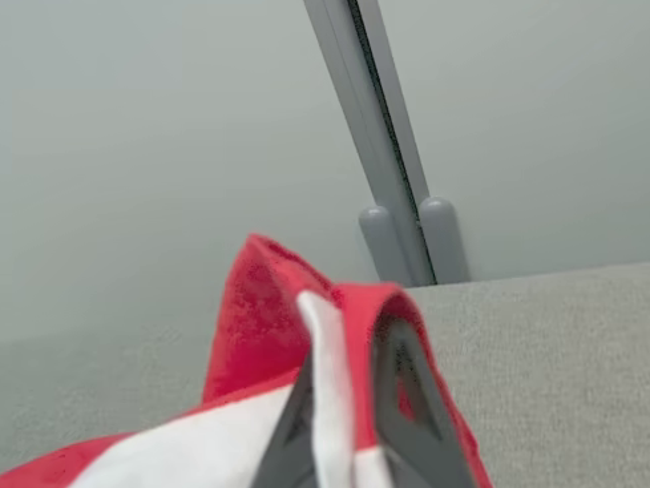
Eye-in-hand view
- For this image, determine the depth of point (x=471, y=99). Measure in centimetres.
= 65.4
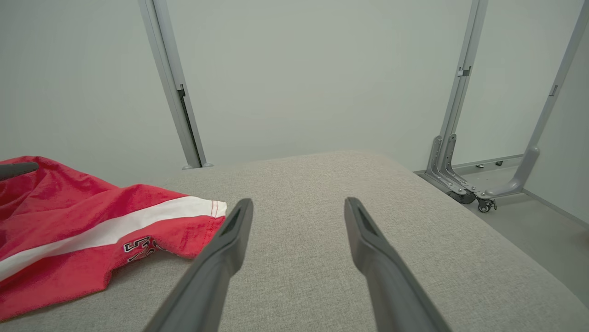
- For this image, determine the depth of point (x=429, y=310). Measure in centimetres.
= 5.6
